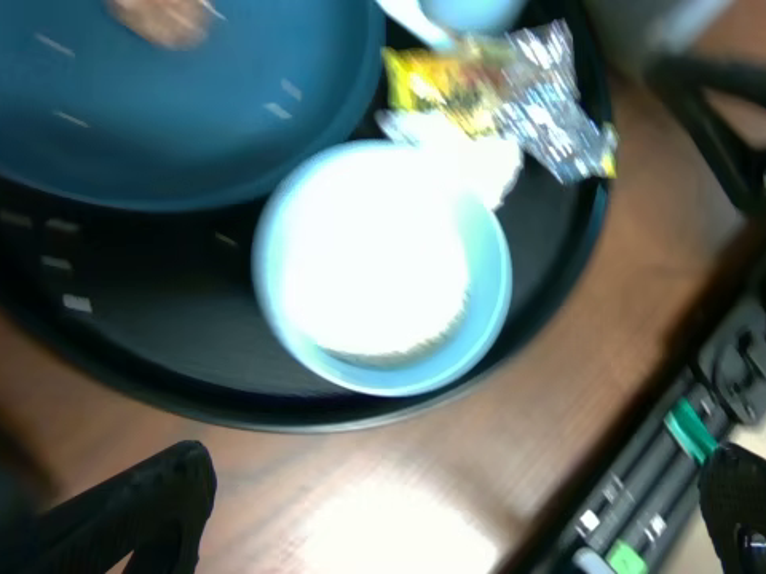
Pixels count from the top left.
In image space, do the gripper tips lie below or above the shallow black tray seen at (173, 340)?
Below.
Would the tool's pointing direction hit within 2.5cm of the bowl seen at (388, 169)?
No.
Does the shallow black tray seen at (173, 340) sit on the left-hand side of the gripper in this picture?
Yes.
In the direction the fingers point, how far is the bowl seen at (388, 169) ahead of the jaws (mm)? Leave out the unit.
188
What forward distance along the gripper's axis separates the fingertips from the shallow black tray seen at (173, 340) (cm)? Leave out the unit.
14.3
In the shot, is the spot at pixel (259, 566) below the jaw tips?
Yes.
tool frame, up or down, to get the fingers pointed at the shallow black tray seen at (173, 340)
down
